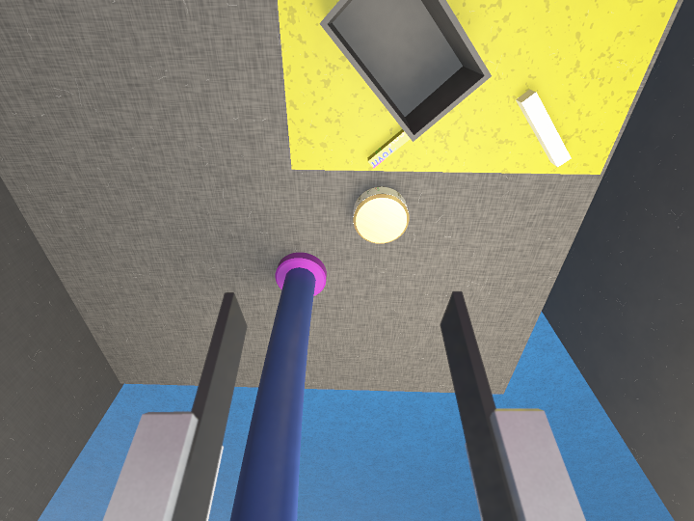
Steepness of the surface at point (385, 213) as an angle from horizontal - 0°
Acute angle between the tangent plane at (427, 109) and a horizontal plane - 90°
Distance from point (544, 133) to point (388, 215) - 23.1 cm
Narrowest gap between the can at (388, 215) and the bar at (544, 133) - 19.3 cm
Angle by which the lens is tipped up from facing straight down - 35°
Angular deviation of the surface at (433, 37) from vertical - 90°
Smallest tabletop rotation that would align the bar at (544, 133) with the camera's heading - 43°
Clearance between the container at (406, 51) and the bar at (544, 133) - 8.0 cm
